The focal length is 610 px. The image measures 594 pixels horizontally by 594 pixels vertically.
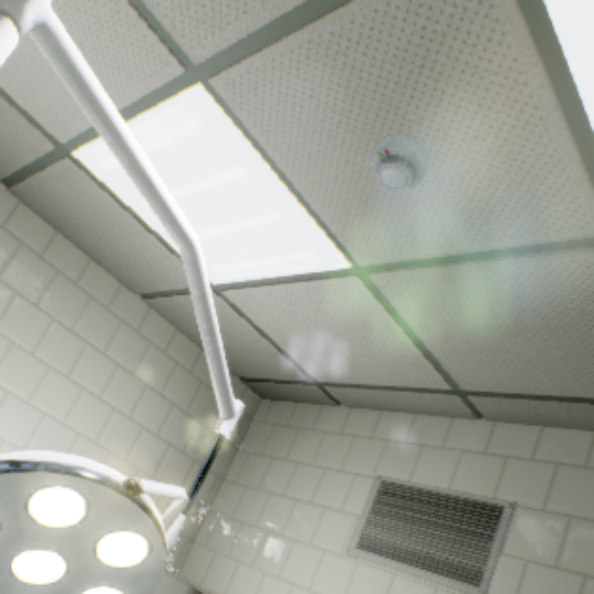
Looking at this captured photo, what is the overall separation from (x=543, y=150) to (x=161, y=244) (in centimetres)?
194

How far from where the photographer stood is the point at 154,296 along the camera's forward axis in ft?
12.5

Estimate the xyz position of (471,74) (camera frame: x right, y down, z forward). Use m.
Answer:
(0.44, -0.54, 1.70)

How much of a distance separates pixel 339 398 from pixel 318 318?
98cm

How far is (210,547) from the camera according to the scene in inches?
154

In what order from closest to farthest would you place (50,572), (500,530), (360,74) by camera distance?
1. (50,572)
2. (360,74)
3. (500,530)

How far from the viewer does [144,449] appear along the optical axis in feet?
12.6

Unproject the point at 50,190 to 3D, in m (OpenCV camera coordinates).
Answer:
(-1.27, -0.53, 3.16)

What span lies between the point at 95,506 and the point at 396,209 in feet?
4.73

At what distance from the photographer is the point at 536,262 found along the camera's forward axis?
2.16m

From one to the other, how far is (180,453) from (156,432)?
256 millimetres

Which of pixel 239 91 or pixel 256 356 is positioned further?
pixel 256 356

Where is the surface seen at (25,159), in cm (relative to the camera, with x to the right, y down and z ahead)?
(-132, -64, 300)

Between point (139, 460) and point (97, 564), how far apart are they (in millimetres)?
2517

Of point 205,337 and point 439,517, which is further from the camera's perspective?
point 439,517

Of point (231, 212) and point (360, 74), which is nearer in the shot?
point (360, 74)

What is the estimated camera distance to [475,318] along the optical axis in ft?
8.43

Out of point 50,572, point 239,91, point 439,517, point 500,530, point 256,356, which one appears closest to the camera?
point 50,572

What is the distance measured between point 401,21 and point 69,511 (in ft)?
4.70

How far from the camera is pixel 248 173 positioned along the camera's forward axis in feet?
7.85

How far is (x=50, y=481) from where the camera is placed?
1.25m

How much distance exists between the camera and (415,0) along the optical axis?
63.2 inches

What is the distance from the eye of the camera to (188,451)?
13.4 ft
